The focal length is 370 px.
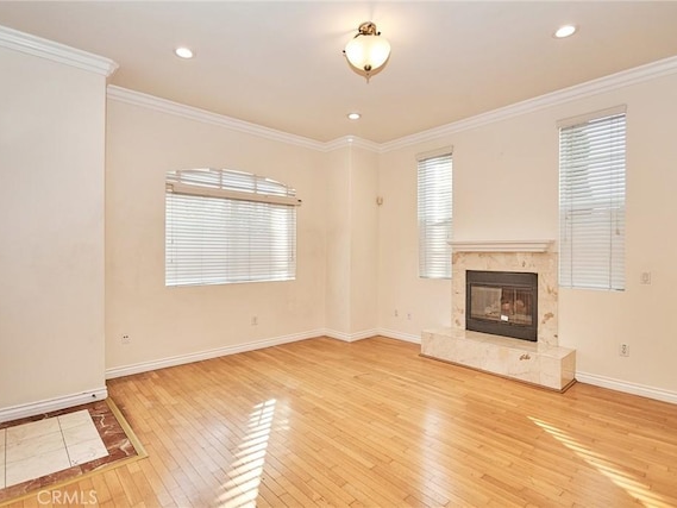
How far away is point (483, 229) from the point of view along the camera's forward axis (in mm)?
4661

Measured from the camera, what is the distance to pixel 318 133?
5364 mm

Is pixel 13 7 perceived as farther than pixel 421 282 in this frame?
No

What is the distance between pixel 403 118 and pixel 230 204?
249 cm

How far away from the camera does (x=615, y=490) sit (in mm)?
2091

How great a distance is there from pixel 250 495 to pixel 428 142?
4692 millimetres

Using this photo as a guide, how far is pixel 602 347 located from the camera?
3663 millimetres

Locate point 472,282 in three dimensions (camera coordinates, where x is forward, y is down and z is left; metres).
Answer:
(4.74, 0.36, -1.73)

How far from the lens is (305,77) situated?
11.9 ft

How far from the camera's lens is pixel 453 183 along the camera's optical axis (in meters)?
4.97

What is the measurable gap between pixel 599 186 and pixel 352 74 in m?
2.70

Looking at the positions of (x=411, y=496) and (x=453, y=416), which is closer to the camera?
(x=411, y=496)

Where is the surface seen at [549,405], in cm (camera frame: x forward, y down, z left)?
(325, 133, -186)

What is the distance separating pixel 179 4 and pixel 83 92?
1371 mm

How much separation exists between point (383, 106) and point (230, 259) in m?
2.70

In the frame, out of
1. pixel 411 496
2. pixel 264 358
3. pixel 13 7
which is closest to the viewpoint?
pixel 411 496

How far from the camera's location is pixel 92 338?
3.32 meters

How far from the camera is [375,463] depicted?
2357mm

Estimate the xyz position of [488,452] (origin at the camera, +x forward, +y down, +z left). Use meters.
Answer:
(2.49, 1.34, -1.01)

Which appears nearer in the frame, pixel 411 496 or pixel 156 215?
pixel 411 496

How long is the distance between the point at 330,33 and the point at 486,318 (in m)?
3.60

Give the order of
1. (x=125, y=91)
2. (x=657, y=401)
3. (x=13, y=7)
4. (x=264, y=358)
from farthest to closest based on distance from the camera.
(x=264, y=358), (x=125, y=91), (x=657, y=401), (x=13, y=7)

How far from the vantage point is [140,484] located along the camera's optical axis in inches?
85.3
